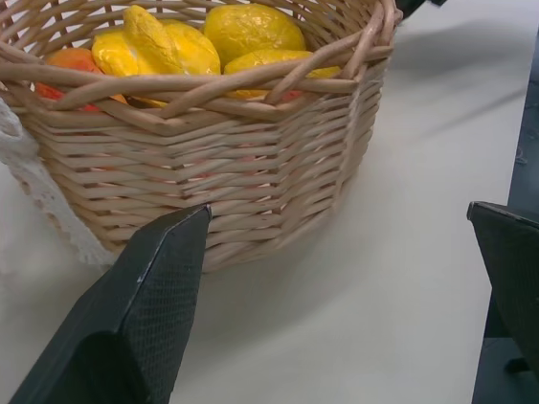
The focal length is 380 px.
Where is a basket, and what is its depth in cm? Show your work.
Location: (273, 163)
Opposite edges: (17, 114), (374, 114)
Size in pixels = 374 - 17 = 357 px
Actual size ≈ 13.7 cm
Distance = focal length * actual size / size in pixels = 380 * 13.7 / 357 = 14.6 cm
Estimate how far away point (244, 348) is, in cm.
17.0
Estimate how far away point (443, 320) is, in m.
0.186
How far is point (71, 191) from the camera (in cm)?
14.4
